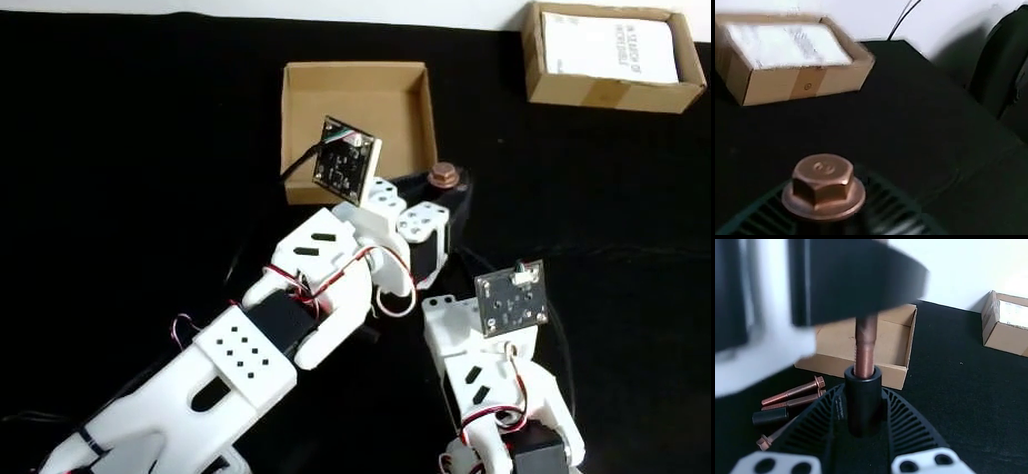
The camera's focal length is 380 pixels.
In this picture, how far from the camera is the copper bolt at (823, 188) in cm? Leave out the unit.
Answer: 9.9
Compute the depth of the dark chair at (1027, 59) in camera coordinates. Use cm. Leave out the unit.
Answer: 84.0
Tell me the distance from the viewpoint to the spot at (866, 100). Use cm. Leave out the unit.
Answer: 52.2
ok so the spot at (1023, 133) and the spot at (994, 229), which one is further away from the camera in this shot
Answer: spot at (1023, 133)
Give the depth of the spot at (1015, 68) relative to the camera. Use cm. Leave out the unit.
Answer: 83.2
Which is at a greater distance from the camera, the spot at (821, 185) or the spot at (722, 50)?
Answer: spot at (722, 50)
